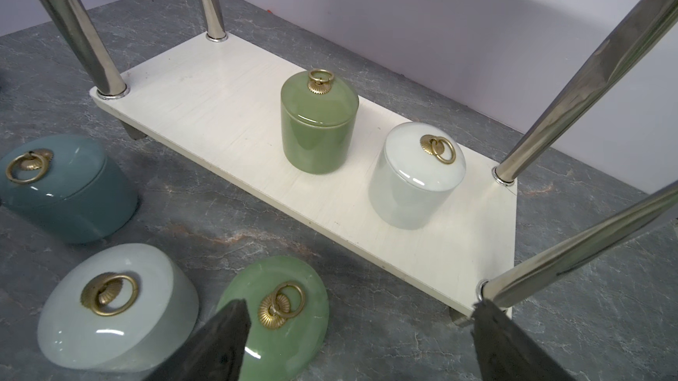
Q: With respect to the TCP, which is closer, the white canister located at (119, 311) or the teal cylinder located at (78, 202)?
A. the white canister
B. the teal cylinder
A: A.
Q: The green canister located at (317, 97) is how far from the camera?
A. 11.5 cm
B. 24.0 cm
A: B.
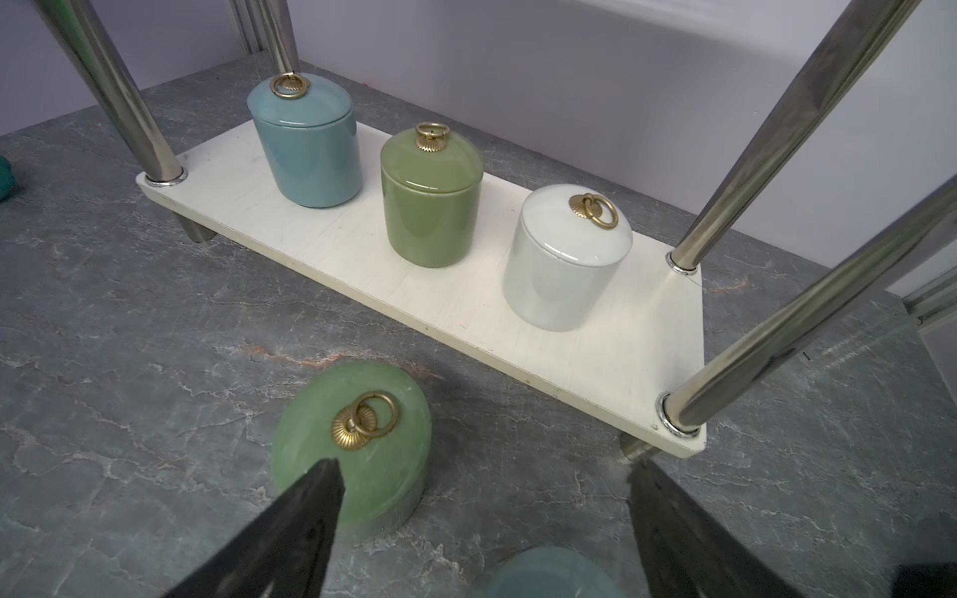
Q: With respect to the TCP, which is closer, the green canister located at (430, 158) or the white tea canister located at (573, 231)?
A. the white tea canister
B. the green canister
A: A.
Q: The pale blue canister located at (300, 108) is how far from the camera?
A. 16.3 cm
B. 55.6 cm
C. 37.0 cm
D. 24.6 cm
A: D.
